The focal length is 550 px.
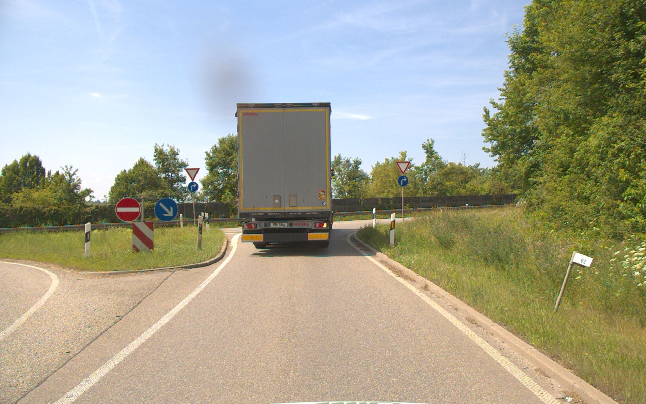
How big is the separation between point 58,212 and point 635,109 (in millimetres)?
36746

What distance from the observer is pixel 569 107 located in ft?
59.8

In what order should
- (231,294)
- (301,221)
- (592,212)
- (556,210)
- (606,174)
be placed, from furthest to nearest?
(556,210)
(301,221)
(592,212)
(606,174)
(231,294)

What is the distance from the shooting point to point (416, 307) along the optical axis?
25.1 ft

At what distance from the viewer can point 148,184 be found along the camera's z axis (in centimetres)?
5516

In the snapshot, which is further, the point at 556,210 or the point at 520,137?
the point at 520,137

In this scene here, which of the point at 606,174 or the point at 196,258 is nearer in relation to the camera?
the point at 196,258

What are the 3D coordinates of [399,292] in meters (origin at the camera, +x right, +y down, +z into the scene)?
(1.24, 1.39, 8.86)

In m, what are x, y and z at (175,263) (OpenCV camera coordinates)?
(-3.27, 1.30, 12.20)

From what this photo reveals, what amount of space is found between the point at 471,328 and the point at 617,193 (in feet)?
32.6

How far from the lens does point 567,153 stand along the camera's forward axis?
57.6 ft

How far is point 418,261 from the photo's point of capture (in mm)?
11535

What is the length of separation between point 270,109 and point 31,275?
22.7 ft

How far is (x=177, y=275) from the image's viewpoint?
11130 millimetres

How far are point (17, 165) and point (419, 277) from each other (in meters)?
64.5

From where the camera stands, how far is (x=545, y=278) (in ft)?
31.7

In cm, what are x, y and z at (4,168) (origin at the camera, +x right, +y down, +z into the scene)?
(-3559, -358, 6190)

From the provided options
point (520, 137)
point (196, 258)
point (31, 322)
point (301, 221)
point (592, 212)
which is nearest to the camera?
point (31, 322)

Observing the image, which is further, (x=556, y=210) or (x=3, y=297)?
(x=556, y=210)

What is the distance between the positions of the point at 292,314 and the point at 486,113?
2752 centimetres

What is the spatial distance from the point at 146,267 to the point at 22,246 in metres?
10.9

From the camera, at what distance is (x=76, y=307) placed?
804 cm

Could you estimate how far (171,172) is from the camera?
5515cm
